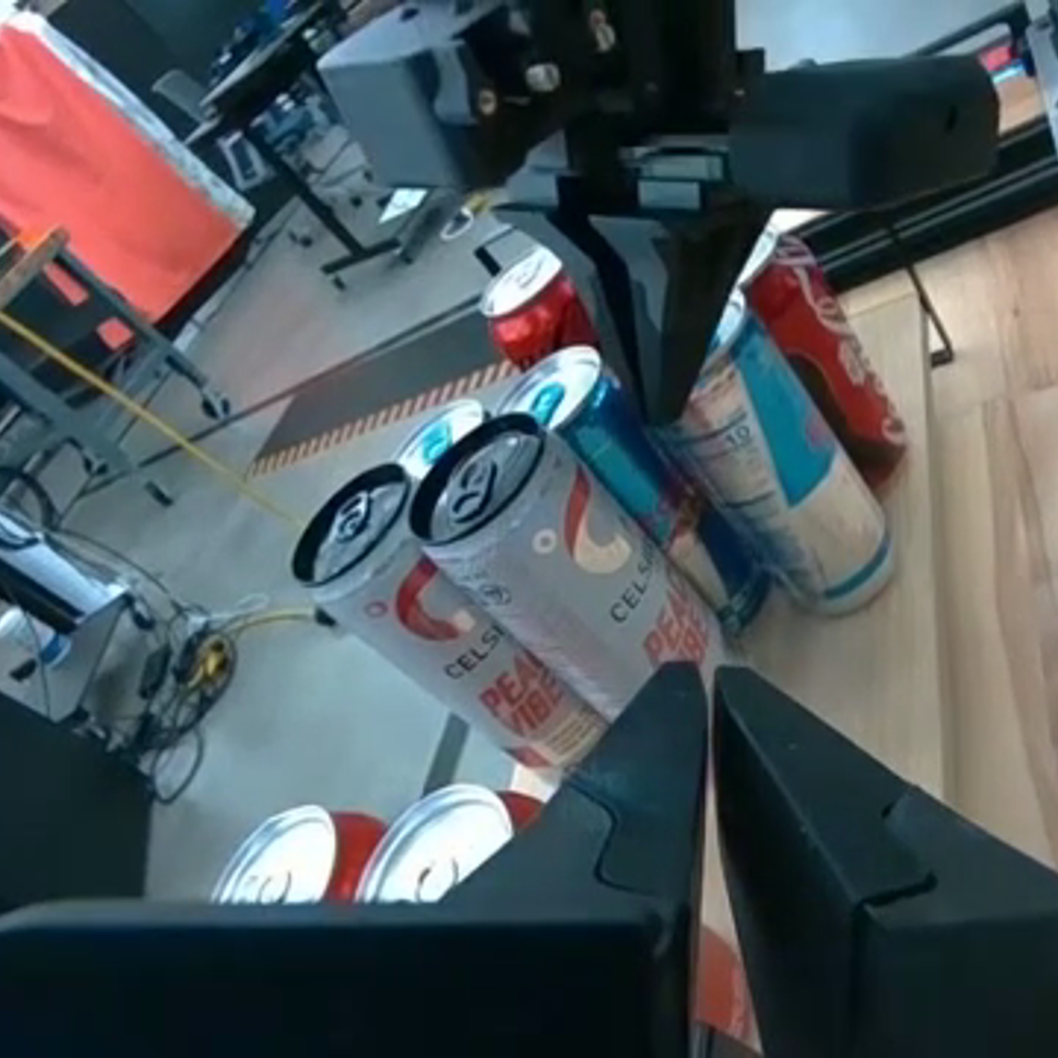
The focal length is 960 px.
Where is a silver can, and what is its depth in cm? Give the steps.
Location: (524, 527)
Edges: (509, 627), (629, 519)
Size in the image = sqrt((629 - 509)^2 + (627 - 519)^2) = 161 px
Physical size: about 5.2 cm
Depth = focal length * physical size / size in the image = 960 * 5.2 / 161 = 31.0 cm
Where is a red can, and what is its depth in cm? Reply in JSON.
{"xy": [783, 289], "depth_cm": 35.3}
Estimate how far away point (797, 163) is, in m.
0.206
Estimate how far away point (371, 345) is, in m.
3.696
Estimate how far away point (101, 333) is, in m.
4.224
